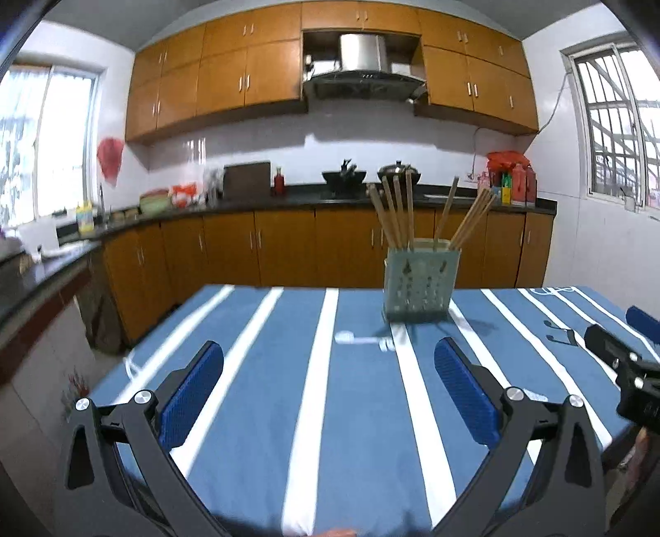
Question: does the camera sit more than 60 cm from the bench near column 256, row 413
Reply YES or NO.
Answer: NO.

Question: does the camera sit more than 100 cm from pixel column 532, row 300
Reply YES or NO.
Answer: NO.

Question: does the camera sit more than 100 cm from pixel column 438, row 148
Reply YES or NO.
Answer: YES.

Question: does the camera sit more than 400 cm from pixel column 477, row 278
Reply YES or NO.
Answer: NO.

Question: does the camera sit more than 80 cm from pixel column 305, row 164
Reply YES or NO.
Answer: YES.

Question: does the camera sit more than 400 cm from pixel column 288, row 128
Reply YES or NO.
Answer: NO.

